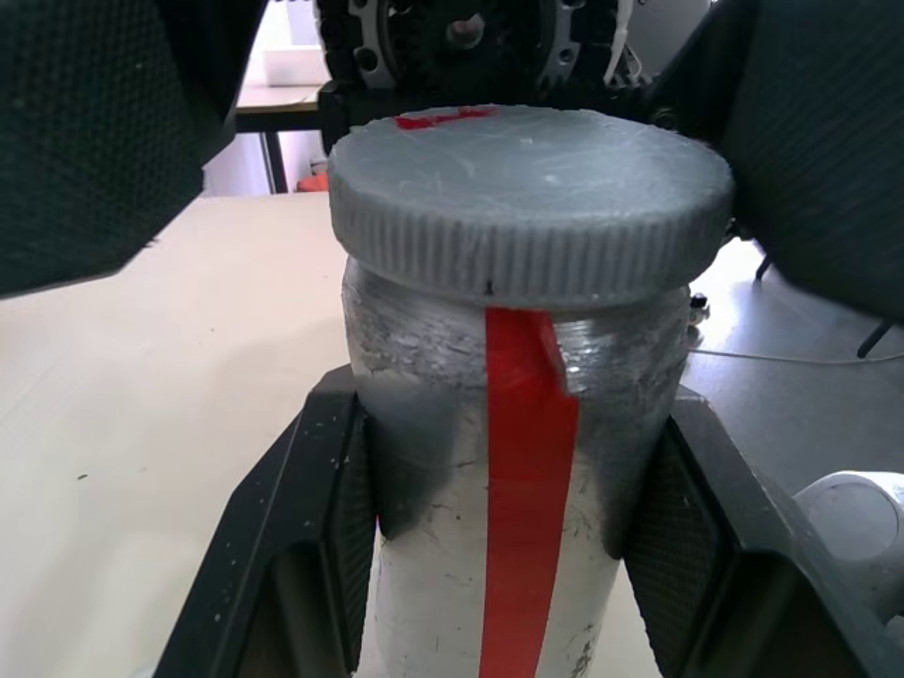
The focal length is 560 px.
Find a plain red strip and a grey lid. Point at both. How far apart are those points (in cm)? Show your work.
Plain red strip: at (531, 410), depth ~ 6.1 cm
Grey lid: at (503, 226), depth ~ 5.3 cm
Difference across the image ~ 1.9 cm
Depth difference = 6.1 - 5.3 = 0.8 cm
Distance = sqrt(difference across the image**2 + depth difference**2) = sqrt(1.9**2 + 0.8**2) = 2.1 cm
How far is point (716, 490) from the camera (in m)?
0.062
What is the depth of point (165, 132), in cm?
6.3
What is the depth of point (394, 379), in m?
0.065
